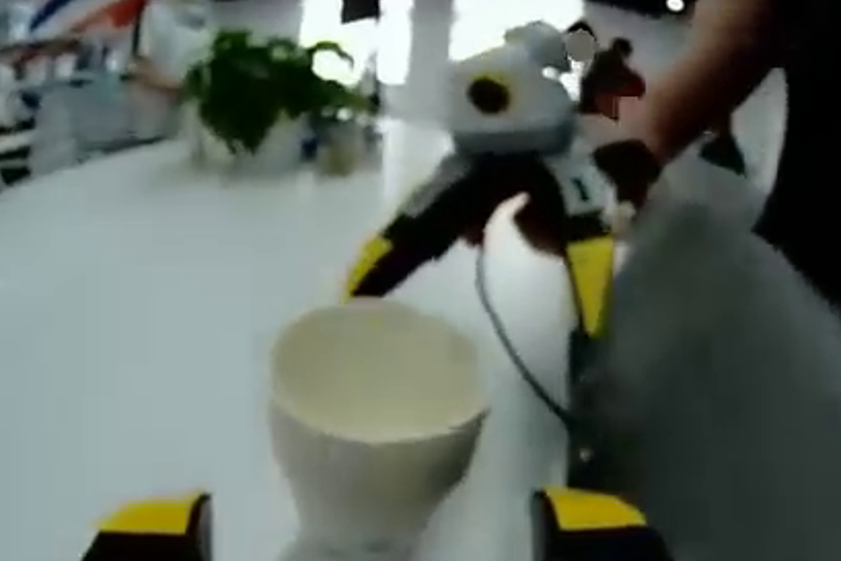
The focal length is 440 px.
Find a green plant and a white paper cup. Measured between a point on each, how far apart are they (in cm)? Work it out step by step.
Green plant: pixel (249, 83), depth ≈ 68.5 cm
White paper cup: pixel (379, 395), depth ≈ 13.8 cm
Difference in the image plane ≈ 47.8 cm
Depth difference = 68.5 − 13.8 = 54.7 cm
Total distance = √(difference in the image plane² + depth difference²) = √(47.8² + 54.7²) = 72.6 cm
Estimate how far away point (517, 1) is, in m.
3.98
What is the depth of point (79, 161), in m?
1.85
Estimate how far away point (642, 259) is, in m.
0.34
